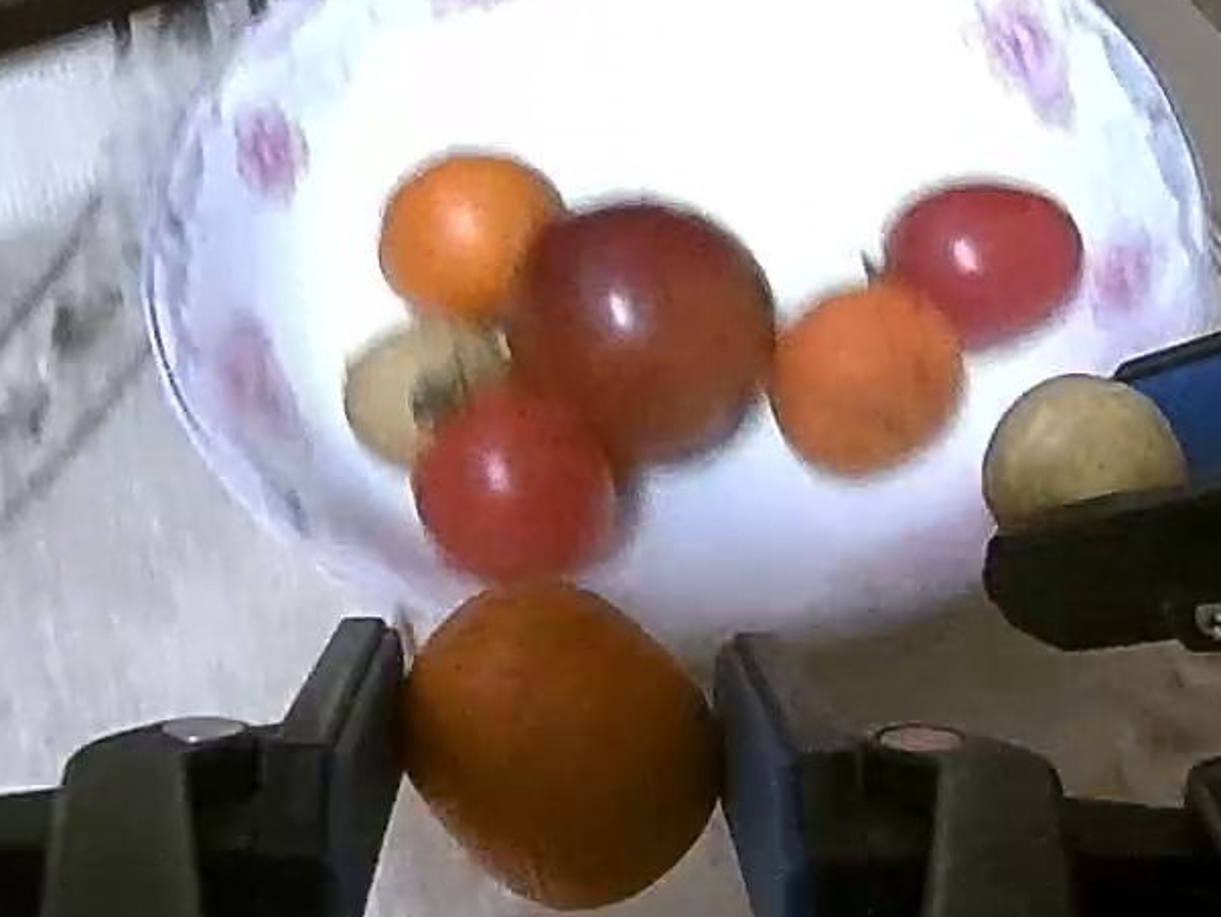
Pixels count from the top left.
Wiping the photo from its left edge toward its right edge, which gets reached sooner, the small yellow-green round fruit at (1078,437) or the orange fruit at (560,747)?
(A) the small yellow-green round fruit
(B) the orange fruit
(B)
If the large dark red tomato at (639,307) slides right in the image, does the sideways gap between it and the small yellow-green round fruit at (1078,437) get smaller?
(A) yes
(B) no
(A)
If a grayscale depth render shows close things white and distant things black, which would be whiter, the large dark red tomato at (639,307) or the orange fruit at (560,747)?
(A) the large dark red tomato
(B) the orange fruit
(B)
